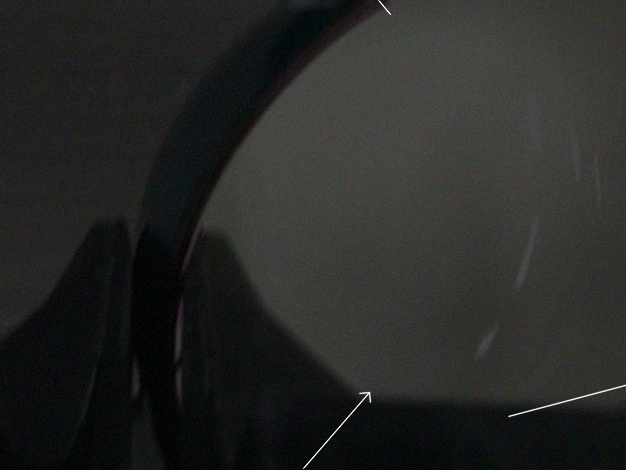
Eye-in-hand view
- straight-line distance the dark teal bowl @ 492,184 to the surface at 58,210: 20.9cm.
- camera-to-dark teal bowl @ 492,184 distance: 18.3cm.
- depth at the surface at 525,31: 16.4cm.
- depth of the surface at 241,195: 16.2cm.
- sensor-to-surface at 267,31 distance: 13.3cm.
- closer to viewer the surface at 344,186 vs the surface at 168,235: The surface at 168,235.
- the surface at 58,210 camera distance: 34.8cm.
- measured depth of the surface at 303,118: 16.2cm.
